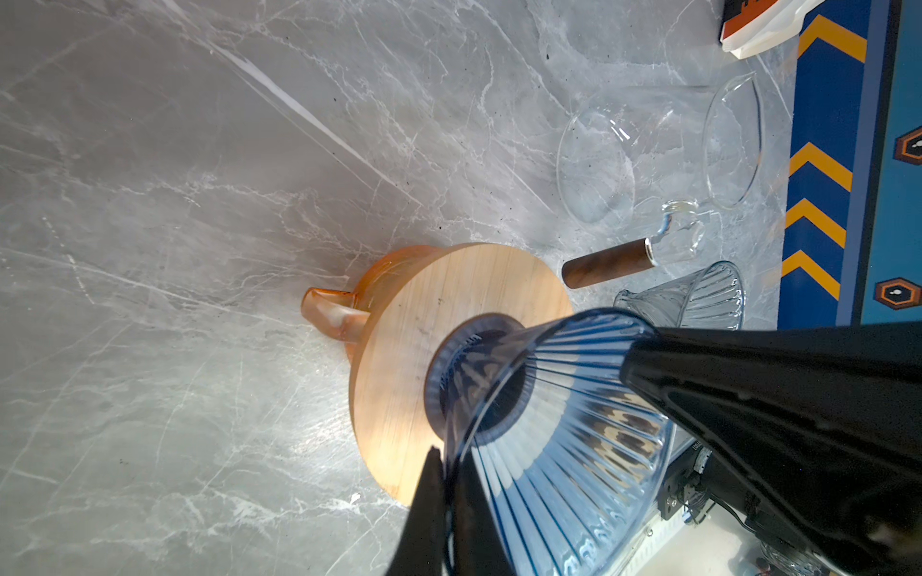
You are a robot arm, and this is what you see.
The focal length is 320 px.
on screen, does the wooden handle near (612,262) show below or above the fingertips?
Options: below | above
above
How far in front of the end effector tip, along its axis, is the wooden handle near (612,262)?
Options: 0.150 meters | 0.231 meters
0.150 meters
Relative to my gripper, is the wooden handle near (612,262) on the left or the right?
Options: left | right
right
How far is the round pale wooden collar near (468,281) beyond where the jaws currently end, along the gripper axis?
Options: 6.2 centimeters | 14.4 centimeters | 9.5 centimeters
6.2 centimeters
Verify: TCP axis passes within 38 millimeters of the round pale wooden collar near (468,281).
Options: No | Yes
Yes
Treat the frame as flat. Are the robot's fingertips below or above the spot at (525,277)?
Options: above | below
below
